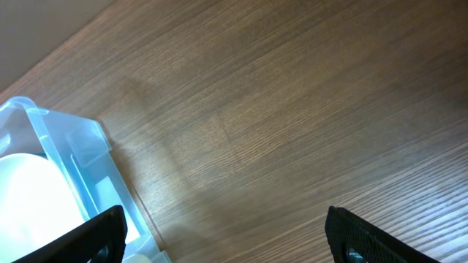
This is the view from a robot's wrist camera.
Determine if the end effector, advanced 4 inches along its pointing direction, would still be short of the container at (x=62, y=137). Answer yes or no. Answer: Yes
Could you work out how far sideways the hand must move to line up with the container at (x=62, y=137) (inches)? Number only. Count left as positive. Answer: 9.5
